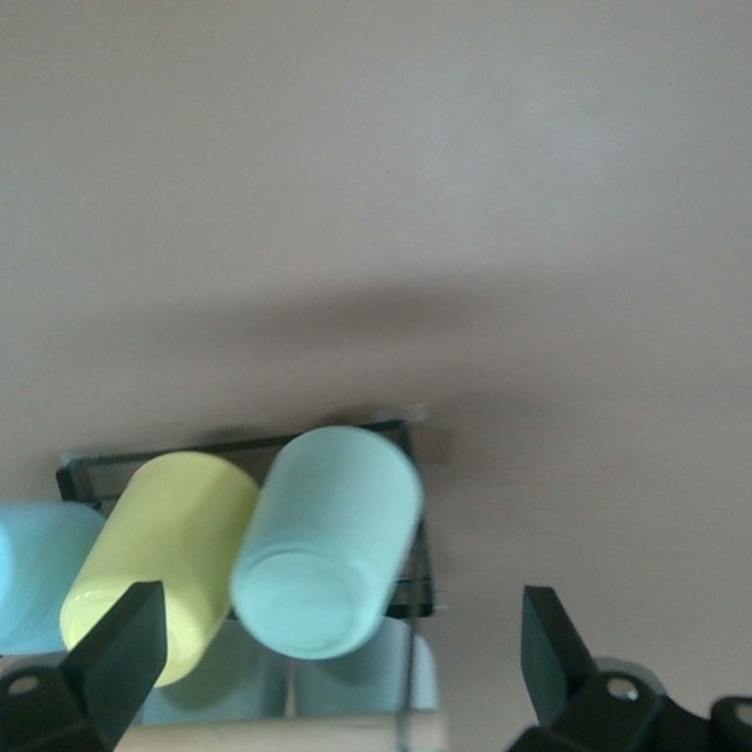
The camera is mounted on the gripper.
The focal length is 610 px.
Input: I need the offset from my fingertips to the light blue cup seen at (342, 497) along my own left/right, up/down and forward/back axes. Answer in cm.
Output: left: 0.7 cm, up: 0.3 cm and forward: 8.1 cm
